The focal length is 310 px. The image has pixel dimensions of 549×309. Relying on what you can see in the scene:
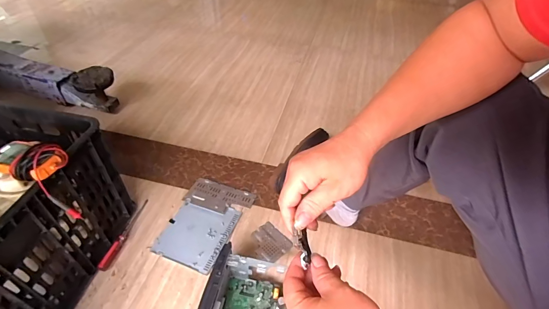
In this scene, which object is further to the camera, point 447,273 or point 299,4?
point 299,4

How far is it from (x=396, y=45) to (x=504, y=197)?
1251 mm

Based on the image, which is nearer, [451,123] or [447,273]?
[451,123]

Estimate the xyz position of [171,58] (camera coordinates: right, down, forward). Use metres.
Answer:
(-0.463, -0.434, 1.399)

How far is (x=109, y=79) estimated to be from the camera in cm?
100.5

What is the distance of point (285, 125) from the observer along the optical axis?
105.7 centimetres

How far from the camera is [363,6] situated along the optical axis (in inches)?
74.94

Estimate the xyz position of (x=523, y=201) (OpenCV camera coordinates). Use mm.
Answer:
(291, 55, 363)

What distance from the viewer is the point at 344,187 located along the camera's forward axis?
1.062 feet

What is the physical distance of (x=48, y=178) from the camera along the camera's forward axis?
511mm

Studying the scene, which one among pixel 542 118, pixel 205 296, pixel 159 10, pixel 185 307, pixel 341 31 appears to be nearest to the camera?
pixel 542 118

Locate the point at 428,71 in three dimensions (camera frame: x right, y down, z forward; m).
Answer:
(0.170, -0.091, 0.342)

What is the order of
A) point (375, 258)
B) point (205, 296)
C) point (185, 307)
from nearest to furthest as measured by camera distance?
point (205, 296) → point (185, 307) → point (375, 258)

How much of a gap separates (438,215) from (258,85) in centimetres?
78.7

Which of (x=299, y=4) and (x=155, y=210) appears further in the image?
(x=299, y=4)

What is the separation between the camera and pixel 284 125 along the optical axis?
3.471ft

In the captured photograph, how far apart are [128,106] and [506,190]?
3.665 ft

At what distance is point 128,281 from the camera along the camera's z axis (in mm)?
685

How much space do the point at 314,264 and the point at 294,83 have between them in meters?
1.01

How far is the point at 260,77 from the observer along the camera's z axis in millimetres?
1279

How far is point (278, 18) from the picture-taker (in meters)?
1.72

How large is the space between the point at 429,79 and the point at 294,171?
179mm

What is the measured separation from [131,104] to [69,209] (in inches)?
24.90
